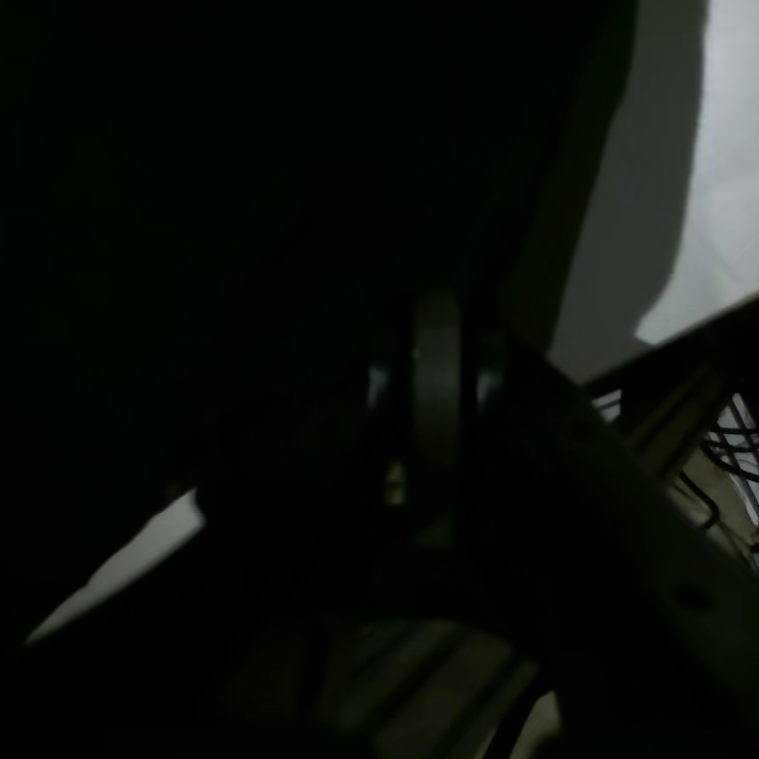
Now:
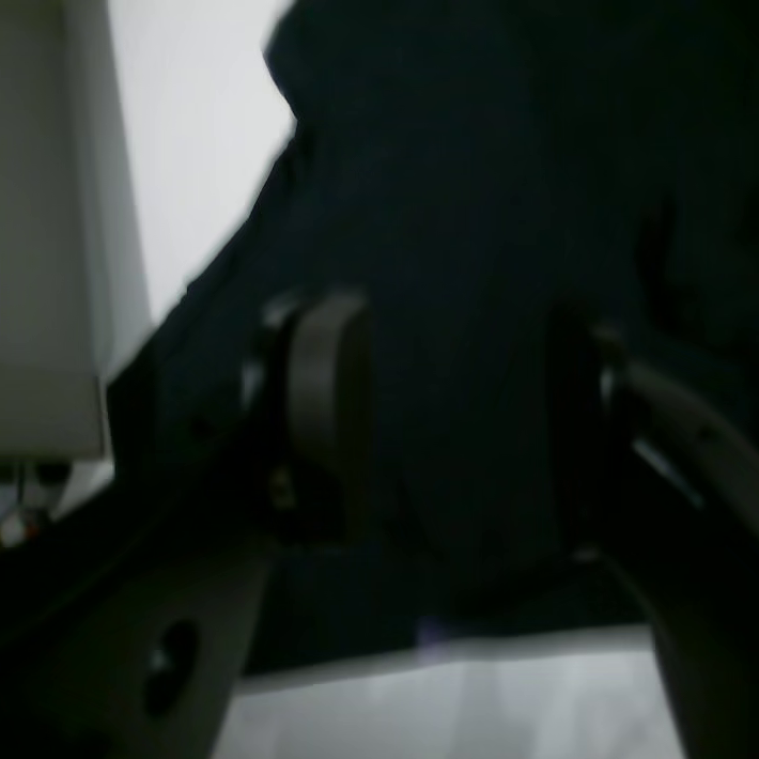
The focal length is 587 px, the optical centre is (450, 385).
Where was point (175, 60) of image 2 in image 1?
out of view
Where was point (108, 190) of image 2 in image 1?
out of view
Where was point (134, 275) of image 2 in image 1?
out of view
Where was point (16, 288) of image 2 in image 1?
out of view
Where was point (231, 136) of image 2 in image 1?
out of view
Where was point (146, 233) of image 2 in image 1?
out of view
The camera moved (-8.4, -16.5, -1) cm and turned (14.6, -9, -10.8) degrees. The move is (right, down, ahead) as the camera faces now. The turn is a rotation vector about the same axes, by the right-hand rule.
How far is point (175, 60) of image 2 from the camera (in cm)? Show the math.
Match in image 1: out of view, so can't triangulate
Estimated depth ~ 55.8 cm
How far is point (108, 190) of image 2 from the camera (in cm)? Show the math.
Match in image 1: out of view, so can't triangulate
Estimated depth ~ 66.5 cm
